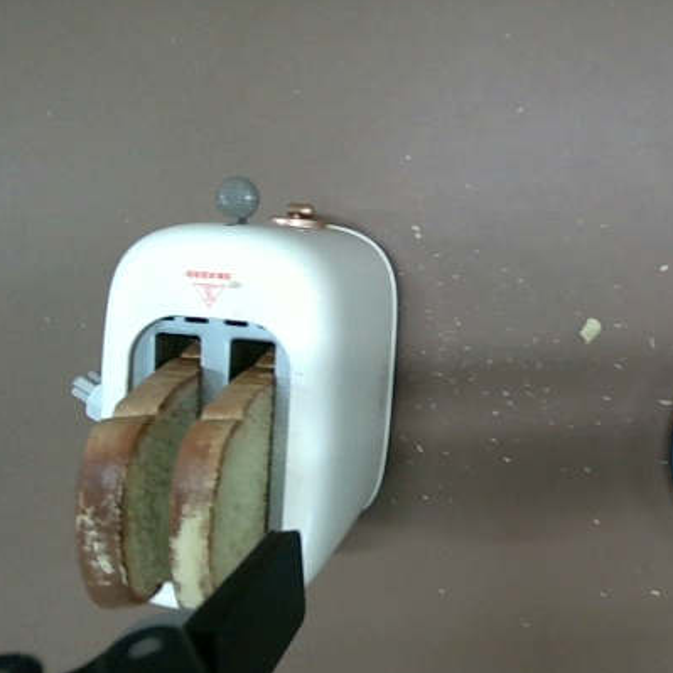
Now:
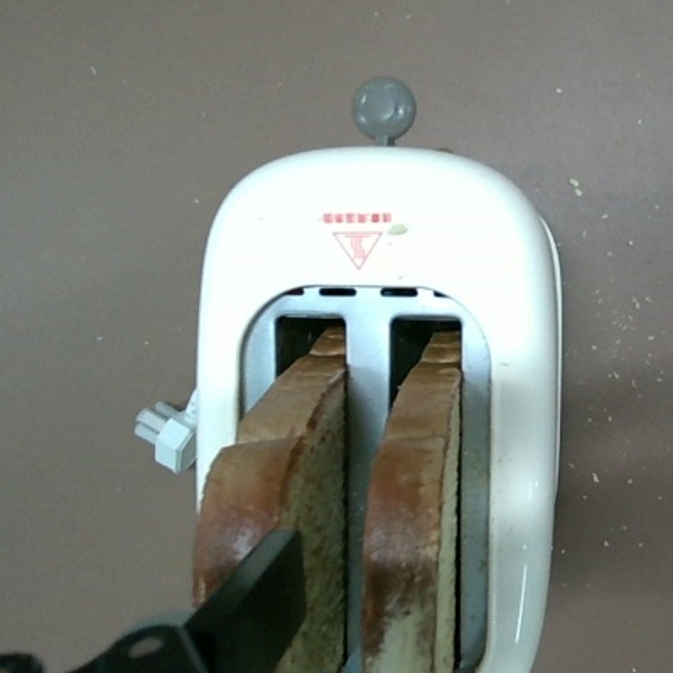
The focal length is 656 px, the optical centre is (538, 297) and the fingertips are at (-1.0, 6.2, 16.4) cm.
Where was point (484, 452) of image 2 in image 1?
[285, 428]
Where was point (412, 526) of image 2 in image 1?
[201, 469]
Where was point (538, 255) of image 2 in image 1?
[330, 305]
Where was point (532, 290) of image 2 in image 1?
[321, 328]
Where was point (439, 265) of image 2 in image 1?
[260, 308]
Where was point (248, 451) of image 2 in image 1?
[116, 421]
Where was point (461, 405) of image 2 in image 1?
[273, 397]
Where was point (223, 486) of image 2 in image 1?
[97, 441]
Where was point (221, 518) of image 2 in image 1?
[95, 459]
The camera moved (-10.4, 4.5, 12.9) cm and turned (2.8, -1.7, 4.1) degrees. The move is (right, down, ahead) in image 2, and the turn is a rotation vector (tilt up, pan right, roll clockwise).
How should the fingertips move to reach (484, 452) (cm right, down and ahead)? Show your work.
Same point in image 1: (285, 428)
Lens distortion: small
Corrected for the turn = (285, 428) rotated by (-2.8, 1.7, -4.1) degrees = (315, 477)
Disparity in x = 315 − 484 = -169 px
Pixels from centre = 315 − 538 = -223 px
Depth = (focal length × move right − pixels from centre × move ahead) ÷ disparity = (656 × (-10.4) − (-223) × 12.9) ÷ (-169) = (-6822.4 − (-2876.7)) ÷ (-169) = -3945.7 ÷ (-169) = 23.3 cm
Right of the camera = (x − centre x) × depth ÷ focal length = (484 − 538) × 23.3 ÷ 656 = -1.9 cm
Down from the camera = (y − centre y) × depth ÷ focal length = (452 − 297) × 23.3 ÷ 656 = 5.5 cm
From the fingertips = (right, down, depth) − fingertips = (-1.9, 5.5, 23.3) − (-1.0, 6.2, 16.4) = (-0.9, -0.7, 6.9) cm
If I closed now, would that point be between the fingertips? no
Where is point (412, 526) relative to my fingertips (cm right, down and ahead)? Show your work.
Same point in image 1: (201, 469)
Lens distortion: small
Corrected for the turn = (201, 469) rotated by (-2.8, 1.7, -4.1) degrees = (235, 524)
Disparity in x = 235 − 412 = -177 px
Pixels from centre = 235 − 538 = -303 px
Depth = (focal length × move right − pixels from centre × move ahead) ÷ disparity = (656 × (-10.4) − (-303) × 12.9) ÷ (-177) = (-6822.4 − (-3908.7)) ÷ (-177) = -2913.7 ÷ (-177) = 16.5 cm
Right of the camera = (x − centre x) × depth ÷ focal length = (412 − 538) × 16.5 ÷ 656 = -3.2 cm
Down from the camera = (y − centre y) × depth ÷ focal length = (526 − 297) × 16.5 ÷ 656 = 5.8 cm
From the fingertips = (right, down, depth) − fingertips = (-3.2, 5.8, 16.5) − (-1.0, 6.2, 16.4) = (-2.2, -0.4, 0.1) cm
If I closed now, would that point be between the fingertips? maybe
